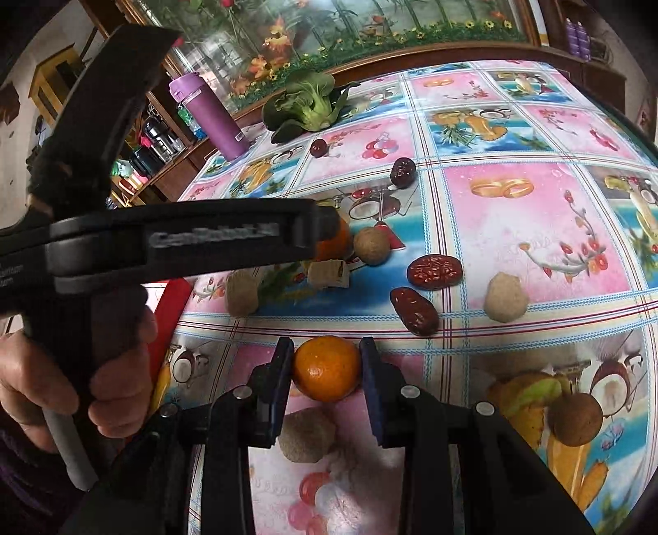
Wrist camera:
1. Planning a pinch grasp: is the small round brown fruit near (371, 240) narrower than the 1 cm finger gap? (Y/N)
N
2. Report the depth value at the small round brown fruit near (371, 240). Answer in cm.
~14.6 cm
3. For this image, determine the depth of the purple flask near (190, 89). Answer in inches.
~12.6 in
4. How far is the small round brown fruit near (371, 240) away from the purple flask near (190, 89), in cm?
~46.1 cm
